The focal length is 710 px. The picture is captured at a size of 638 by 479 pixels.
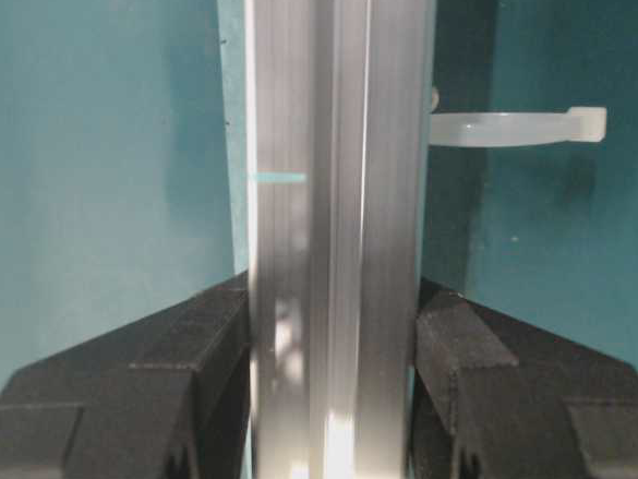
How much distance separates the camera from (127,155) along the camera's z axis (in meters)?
0.18

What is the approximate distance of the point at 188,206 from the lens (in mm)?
184

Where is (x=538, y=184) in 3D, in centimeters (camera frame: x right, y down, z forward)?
(5.8, -1.4, 18.7)

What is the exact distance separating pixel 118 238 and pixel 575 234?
0.401 feet

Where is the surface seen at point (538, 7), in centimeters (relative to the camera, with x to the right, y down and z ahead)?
(5.4, -5.7, 17.4)

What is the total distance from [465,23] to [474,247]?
0.06 metres

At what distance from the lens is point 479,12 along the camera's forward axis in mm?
173

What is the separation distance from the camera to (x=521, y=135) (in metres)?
0.17

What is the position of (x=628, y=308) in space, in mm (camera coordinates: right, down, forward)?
(88, 19, 200)

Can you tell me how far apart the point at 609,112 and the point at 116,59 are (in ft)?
0.41

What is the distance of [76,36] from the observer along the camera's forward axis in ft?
0.56

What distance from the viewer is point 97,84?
0.569ft

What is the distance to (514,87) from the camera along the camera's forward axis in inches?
7.06

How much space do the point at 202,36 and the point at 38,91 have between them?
1.66 inches

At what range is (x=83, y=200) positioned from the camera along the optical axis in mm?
182

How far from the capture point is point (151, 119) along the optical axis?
17.6 centimetres

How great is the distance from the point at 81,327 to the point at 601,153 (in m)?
0.15

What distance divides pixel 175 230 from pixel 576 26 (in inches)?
4.47
